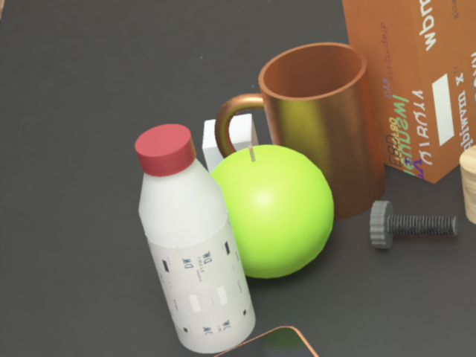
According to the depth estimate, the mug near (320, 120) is 70.2 cm from the camera.
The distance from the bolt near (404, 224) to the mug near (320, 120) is 8.1 cm.
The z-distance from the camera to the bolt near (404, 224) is 70.0 cm.
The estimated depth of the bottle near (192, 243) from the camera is 62.3 cm.
